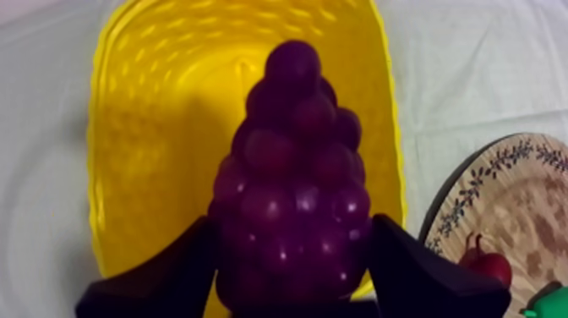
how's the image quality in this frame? It's a bit soft and grainy, with the gripper fingers very dark.
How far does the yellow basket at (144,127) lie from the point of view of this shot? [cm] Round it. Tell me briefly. It's roughly 25 cm from the lens.
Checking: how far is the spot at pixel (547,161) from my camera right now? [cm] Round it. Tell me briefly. About 29 cm.
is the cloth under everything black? No, it's whitish.
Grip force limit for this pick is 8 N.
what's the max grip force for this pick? The grip force limit is 8 N.
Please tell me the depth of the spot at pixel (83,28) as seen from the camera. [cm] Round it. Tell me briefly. The depth is 30 cm.
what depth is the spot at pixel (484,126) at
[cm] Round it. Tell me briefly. I'd estimate 30 cm.
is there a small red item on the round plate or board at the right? Yes, there is.
